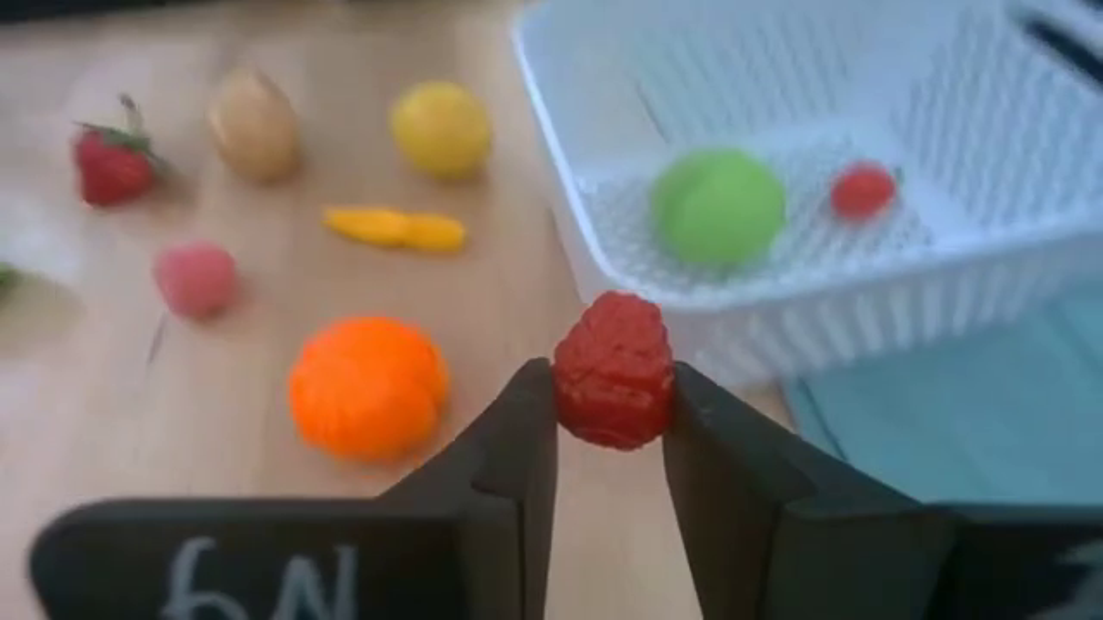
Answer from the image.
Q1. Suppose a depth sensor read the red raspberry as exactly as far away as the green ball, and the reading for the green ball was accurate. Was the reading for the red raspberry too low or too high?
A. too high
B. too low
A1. A.

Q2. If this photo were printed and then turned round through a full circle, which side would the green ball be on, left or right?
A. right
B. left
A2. A.

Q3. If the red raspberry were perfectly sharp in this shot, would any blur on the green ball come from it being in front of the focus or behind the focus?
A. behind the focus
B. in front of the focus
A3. A.

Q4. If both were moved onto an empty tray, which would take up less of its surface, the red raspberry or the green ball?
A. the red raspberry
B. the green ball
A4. A.

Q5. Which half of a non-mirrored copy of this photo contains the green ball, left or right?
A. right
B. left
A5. A.

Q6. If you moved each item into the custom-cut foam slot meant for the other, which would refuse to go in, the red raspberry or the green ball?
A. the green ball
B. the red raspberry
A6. A.

